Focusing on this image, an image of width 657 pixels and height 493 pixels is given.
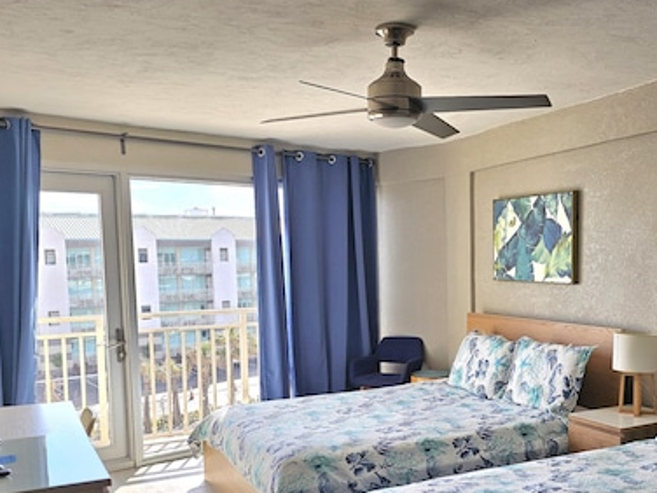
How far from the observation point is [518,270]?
4.81 meters

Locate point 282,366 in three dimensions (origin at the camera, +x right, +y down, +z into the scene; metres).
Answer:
(-0.37, 0.97, 5.65)

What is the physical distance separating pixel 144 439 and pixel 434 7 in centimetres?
414

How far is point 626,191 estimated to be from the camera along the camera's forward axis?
3.98 metres

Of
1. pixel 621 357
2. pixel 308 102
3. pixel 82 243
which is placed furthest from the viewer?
pixel 82 243

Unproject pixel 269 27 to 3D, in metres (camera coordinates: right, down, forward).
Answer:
(-0.23, -0.89, 2.98)

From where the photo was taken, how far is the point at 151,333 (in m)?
5.68

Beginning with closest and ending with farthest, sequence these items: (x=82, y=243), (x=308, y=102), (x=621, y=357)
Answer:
(x=621, y=357) < (x=308, y=102) < (x=82, y=243)

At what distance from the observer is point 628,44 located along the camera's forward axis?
309 cm

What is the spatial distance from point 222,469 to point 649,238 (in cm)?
291

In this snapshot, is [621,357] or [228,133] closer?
[621,357]

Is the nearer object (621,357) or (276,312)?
(621,357)

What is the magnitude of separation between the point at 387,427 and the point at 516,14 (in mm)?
2168

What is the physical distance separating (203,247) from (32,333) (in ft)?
4.82

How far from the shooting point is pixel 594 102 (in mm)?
4168

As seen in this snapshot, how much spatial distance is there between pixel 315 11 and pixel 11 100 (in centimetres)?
251

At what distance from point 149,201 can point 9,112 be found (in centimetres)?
106

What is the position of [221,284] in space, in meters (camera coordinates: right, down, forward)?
(-0.87, 0.32, 5.86)

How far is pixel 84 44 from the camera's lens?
3.30m

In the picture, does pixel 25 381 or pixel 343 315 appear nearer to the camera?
pixel 25 381

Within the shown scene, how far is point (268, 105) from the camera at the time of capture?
14.6 feet

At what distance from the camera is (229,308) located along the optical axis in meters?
5.89

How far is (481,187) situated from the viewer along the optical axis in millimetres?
5237
